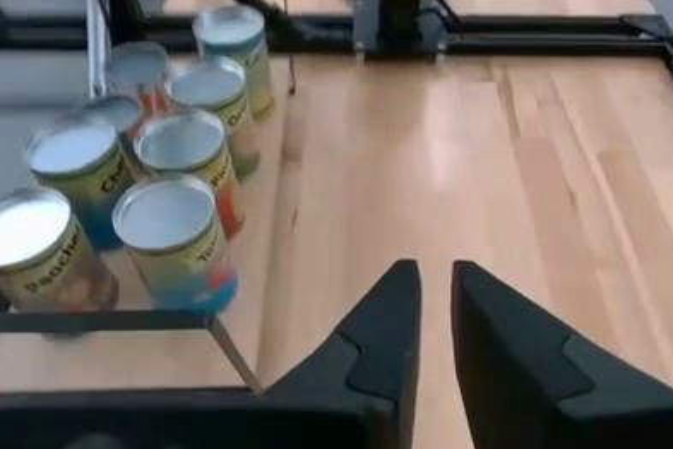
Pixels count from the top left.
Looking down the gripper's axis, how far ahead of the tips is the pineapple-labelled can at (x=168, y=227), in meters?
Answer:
0.243 meters.
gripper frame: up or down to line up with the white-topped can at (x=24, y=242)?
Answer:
Down.
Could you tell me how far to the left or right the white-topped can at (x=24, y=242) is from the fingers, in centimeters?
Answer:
24.5 centimeters to the left.
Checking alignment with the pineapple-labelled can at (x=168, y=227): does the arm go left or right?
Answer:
Left.
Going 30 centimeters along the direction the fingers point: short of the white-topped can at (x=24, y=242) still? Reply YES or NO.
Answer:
NO.
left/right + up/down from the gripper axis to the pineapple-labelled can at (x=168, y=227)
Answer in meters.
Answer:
0.154 meters to the left, 0.092 meters down.
